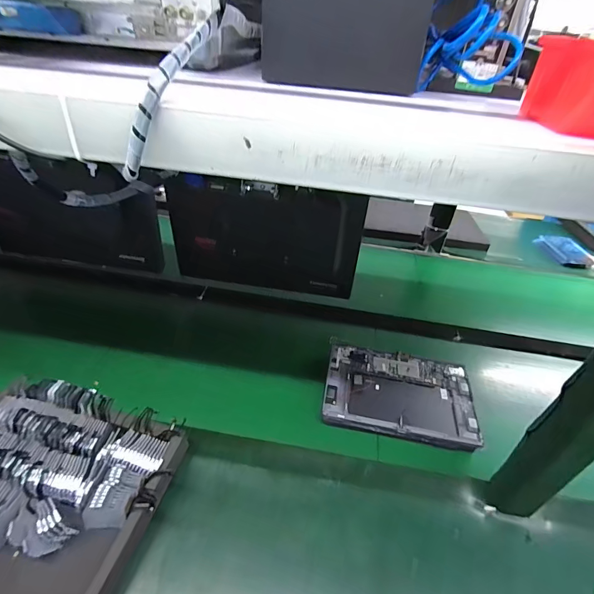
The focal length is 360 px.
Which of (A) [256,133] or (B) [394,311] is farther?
(B) [394,311]

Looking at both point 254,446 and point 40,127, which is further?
point 254,446

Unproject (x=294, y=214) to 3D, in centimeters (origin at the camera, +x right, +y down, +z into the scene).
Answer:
(-0.4, -14.7, 63.3)

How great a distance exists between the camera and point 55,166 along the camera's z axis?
26.09 inches

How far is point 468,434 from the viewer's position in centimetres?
57.0

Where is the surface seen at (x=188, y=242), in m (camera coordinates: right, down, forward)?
(-0.225, -0.115, 0.747)

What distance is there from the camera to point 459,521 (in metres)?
0.485

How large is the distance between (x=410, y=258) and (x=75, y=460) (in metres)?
0.878

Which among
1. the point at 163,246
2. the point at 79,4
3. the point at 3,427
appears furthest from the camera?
the point at 163,246

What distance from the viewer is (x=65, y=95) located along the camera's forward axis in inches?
11.25

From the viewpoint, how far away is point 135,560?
0.448 meters

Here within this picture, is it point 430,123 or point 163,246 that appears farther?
point 163,246

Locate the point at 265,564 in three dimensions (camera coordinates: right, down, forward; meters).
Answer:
(-0.038, 0.325, 0.443)

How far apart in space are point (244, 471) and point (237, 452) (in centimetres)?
3.0

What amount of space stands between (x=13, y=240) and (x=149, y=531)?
2.437ft

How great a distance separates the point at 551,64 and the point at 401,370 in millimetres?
490

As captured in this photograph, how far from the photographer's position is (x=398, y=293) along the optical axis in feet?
2.935

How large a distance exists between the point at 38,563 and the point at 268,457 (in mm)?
282

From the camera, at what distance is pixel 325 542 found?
0.463 metres

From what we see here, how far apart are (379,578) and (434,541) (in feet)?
0.286

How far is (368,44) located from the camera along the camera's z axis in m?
0.452

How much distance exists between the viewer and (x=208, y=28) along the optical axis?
29.8 cm

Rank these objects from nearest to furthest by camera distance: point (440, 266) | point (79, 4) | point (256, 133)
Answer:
point (256, 133)
point (79, 4)
point (440, 266)
